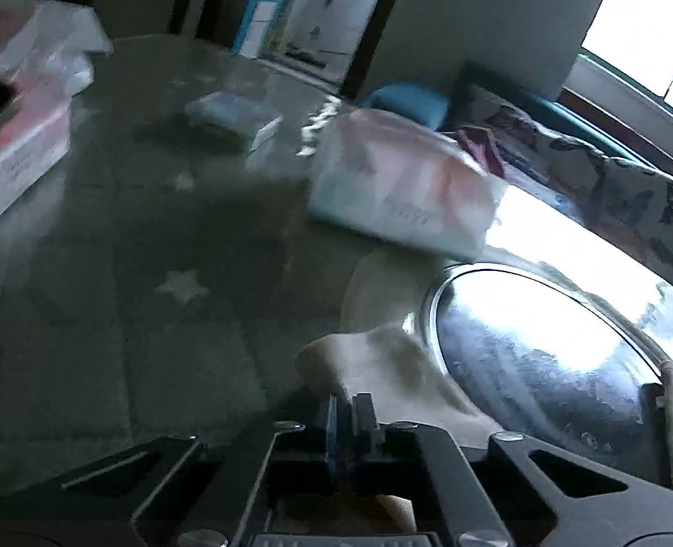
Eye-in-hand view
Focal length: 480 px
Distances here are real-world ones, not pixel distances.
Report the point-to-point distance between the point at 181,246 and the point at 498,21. 192.1 centimetres
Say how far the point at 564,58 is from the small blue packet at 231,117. 184.0 centimetres
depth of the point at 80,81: 32.8 centimetres
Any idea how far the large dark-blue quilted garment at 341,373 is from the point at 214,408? Not visible
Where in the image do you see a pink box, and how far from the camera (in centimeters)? 11,156, 19.5 centimetres
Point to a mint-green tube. Not in view
